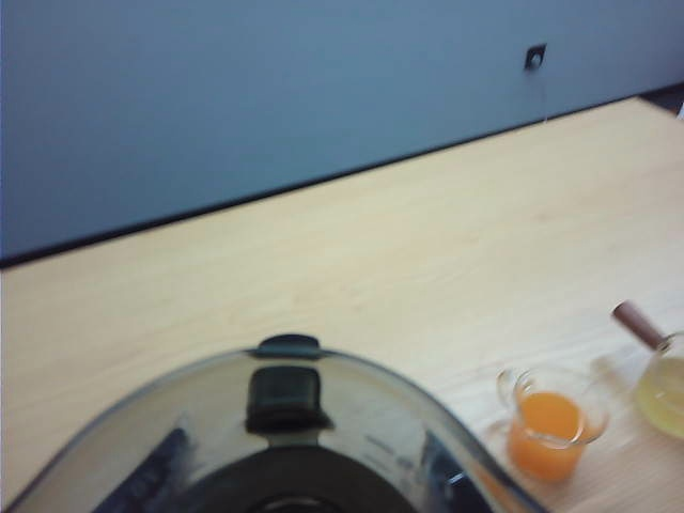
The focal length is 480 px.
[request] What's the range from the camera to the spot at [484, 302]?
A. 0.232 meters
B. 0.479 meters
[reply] B. 0.479 meters
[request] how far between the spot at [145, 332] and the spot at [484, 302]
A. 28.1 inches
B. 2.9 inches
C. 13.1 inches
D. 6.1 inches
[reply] C. 13.1 inches
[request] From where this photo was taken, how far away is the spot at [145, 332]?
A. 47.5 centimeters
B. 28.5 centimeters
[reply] A. 47.5 centimeters
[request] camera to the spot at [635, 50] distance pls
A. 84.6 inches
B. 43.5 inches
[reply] A. 84.6 inches
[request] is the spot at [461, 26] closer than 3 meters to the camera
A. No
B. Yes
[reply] B. Yes
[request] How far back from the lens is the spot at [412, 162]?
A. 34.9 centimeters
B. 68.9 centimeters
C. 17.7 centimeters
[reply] B. 68.9 centimeters
